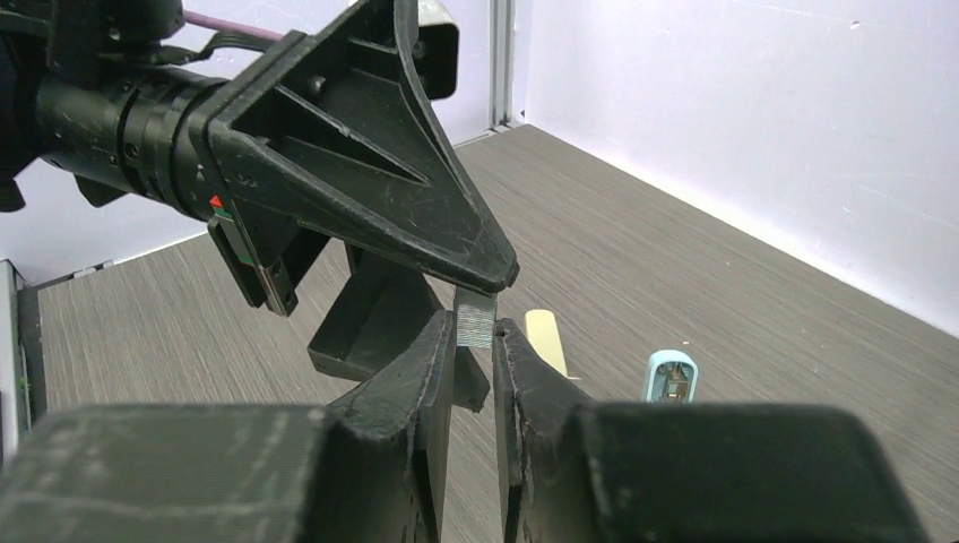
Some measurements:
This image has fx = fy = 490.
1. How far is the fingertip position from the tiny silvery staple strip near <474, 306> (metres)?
approx. 0.013 m
